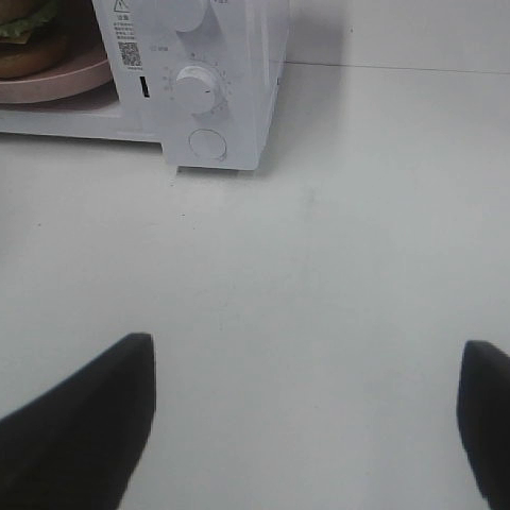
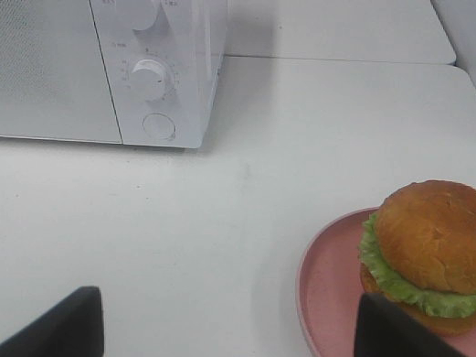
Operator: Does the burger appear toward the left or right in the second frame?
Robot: right
